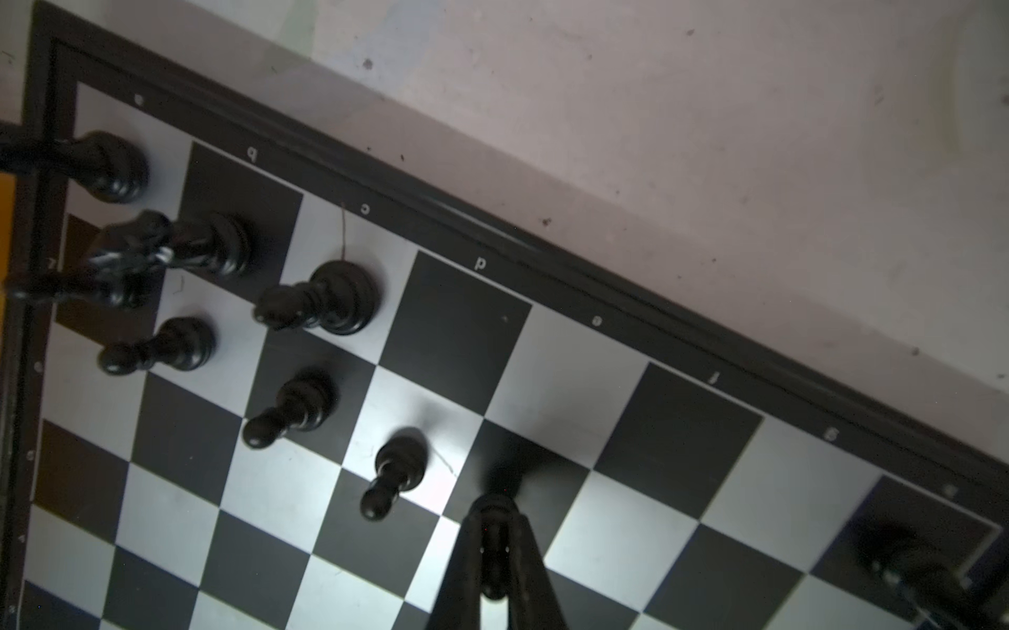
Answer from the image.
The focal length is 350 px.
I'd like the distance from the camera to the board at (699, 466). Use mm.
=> 103mm
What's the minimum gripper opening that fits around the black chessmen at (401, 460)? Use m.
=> 0.013m
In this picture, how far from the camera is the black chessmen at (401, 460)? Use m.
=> 0.104m
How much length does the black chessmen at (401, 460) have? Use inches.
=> 1.0in
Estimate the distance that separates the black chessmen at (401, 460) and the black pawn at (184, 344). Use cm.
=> 7.3cm
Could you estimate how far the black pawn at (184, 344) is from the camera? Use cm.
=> 10.6cm
